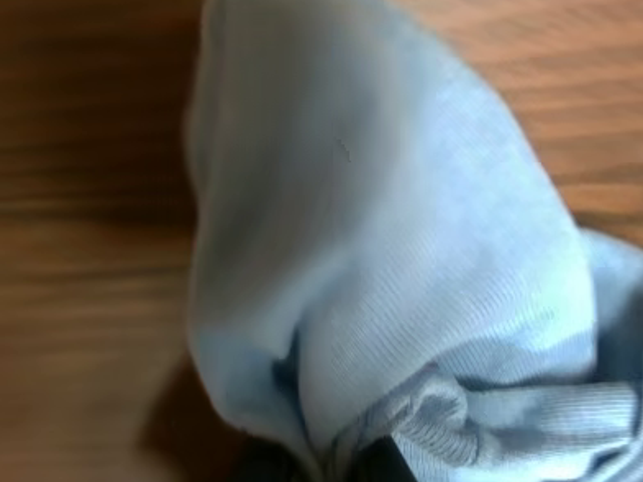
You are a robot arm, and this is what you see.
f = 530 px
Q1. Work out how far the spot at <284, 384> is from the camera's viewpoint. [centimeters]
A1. 10.1 centimetres

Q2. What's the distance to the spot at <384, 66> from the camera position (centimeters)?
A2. 9.5 centimetres

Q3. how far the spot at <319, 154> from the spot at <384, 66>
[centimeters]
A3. 2.0 centimetres

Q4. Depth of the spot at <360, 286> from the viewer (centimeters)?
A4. 10.0 centimetres

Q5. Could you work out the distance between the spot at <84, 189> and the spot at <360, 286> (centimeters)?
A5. 5.5 centimetres

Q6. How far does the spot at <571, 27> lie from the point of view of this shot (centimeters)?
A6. 9.8 centimetres

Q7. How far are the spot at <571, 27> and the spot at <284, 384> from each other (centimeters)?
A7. 8.6 centimetres

